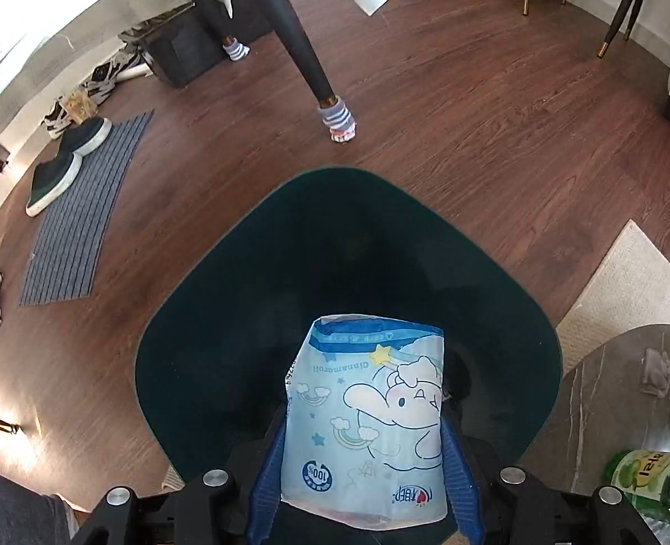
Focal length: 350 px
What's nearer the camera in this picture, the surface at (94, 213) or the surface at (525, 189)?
the surface at (525, 189)

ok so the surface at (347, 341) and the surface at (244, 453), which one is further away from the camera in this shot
Looks like the surface at (347, 341).

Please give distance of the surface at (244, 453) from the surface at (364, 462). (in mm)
Roughly 39 mm.

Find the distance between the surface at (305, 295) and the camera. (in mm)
334 mm.

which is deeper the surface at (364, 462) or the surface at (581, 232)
the surface at (581, 232)

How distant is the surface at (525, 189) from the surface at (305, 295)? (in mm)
Somewhere around 435 mm.

